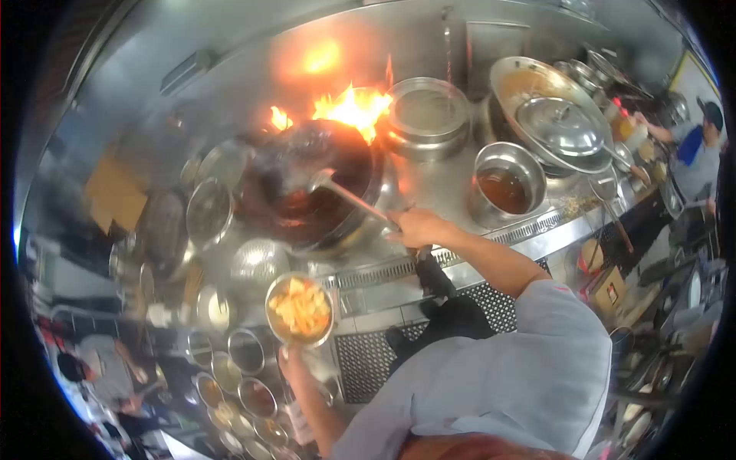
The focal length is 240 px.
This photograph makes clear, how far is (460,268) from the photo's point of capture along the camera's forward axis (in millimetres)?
682

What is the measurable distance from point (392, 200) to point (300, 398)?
64.7 cm

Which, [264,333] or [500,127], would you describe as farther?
[500,127]

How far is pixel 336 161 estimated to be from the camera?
0.773 m

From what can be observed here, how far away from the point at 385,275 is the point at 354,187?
30.7 centimetres

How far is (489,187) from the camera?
753mm

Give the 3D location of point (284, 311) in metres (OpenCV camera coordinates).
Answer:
(-0.211, 0.238, 0.475)

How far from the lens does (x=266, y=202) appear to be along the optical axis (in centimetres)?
74.5

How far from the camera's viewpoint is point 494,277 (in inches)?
15.14

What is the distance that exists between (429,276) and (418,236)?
255 millimetres

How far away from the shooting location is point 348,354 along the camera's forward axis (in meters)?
1.229

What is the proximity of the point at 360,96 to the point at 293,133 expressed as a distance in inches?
11.36

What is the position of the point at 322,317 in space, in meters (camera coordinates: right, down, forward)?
(-0.120, 0.250, 0.484)

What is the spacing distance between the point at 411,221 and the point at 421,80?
0.650 m

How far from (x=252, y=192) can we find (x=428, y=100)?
705 millimetres

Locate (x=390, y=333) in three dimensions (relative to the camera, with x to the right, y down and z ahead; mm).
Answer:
(110, 936, 1573)

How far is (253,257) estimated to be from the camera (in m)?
0.761

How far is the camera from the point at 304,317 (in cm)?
47.3

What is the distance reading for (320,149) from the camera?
78.0cm
